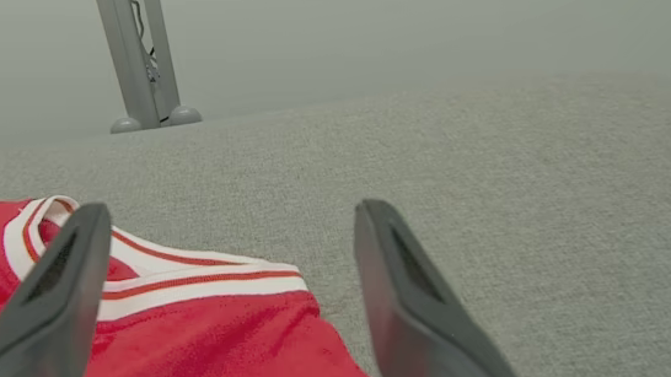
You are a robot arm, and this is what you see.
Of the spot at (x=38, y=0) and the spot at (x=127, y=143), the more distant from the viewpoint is the spot at (x=38, y=0).
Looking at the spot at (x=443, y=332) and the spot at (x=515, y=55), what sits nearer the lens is the spot at (x=443, y=332).
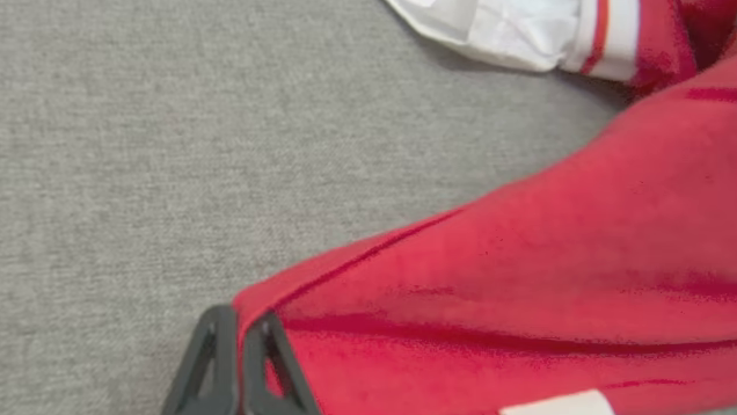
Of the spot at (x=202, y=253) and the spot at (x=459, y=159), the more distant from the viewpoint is the spot at (x=459, y=159).
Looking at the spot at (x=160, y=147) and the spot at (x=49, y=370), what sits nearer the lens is the spot at (x=49, y=370).
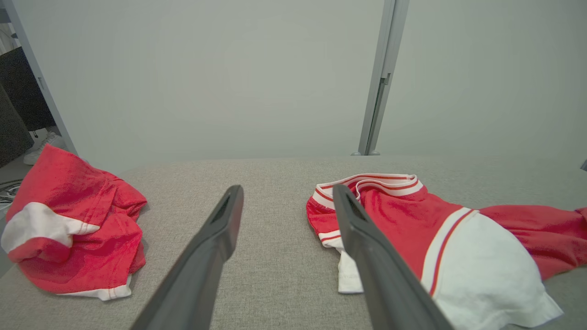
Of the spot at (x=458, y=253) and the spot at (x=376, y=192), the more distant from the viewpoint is the spot at (x=376, y=192).
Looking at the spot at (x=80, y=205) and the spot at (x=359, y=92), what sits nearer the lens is the spot at (x=80, y=205).
